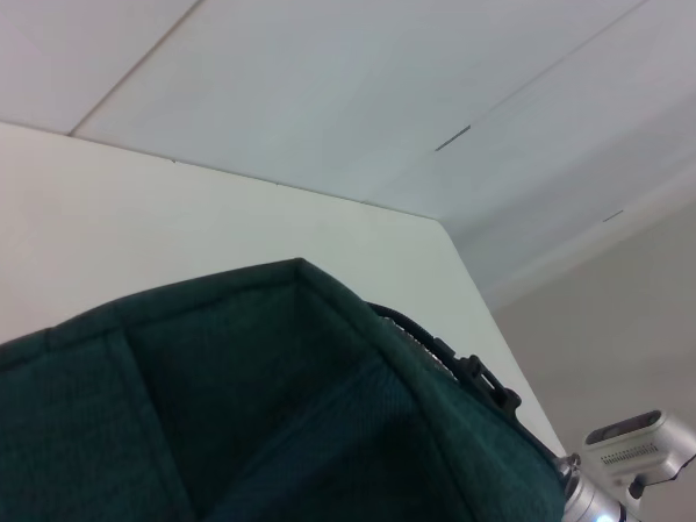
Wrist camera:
(1) Is it the case that the spot at <16, 113> is closer to the camera than the spot at <668, 293>?
Options: No | Yes
Solution: Yes
(2) The spot at <189, 214> and the spot at <664, 500>: which is further from the camera?
Options: the spot at <189, 214> | the spot at <664, 500>
Solution: the spot at <664, 500>
(3) Quick one: the spot at <594, 220> nearer the lens than the spot at <410, 119>?
Options: No | Yes
Solution: No
(4) distance camera the spot at <597, 50>
Options: 0.673 meters | 0.312 meters
Solution: 0.673 meters
(5) dist the spot at <16, 113> to the spot at <668, 293>?
Options: 0.813 meters | 1.392 meters
Solution: 1.392 meters
